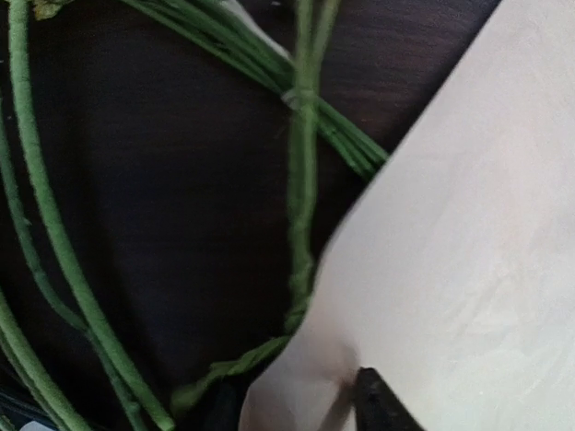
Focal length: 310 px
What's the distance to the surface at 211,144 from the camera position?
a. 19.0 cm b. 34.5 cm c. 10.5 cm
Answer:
c.
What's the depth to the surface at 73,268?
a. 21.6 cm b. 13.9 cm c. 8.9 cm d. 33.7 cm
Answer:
c.
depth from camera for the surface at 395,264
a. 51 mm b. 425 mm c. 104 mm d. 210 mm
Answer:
c.
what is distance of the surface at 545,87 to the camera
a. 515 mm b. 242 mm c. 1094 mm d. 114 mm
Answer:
d.
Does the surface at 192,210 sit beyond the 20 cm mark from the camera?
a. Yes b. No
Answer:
b.
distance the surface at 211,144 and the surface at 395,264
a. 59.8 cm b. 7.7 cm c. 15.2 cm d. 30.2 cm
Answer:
b.
